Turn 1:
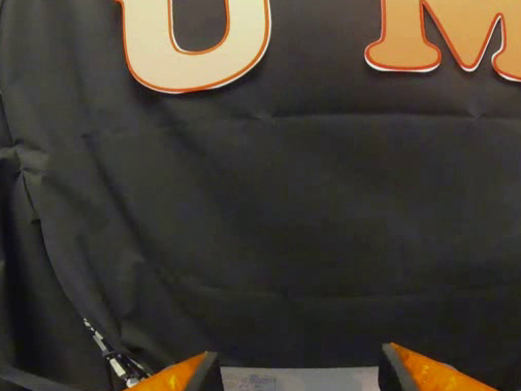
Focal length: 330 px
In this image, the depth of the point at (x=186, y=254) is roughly 619 millimeters.
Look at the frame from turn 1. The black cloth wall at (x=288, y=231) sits 558 millimeters from the camera.
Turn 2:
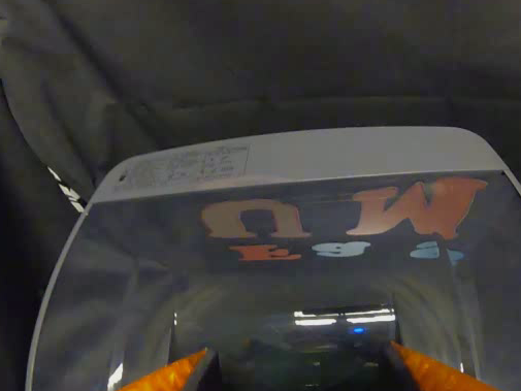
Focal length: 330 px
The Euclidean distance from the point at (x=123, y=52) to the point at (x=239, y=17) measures 222 millimeters.
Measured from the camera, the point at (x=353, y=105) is 520 millimeters away.
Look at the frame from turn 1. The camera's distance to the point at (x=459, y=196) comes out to 474 millimeters.
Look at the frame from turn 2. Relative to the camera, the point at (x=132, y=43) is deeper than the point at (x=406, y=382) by 394 millimeters.
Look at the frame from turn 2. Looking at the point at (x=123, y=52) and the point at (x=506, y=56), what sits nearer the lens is the point at (x=506, y=56).
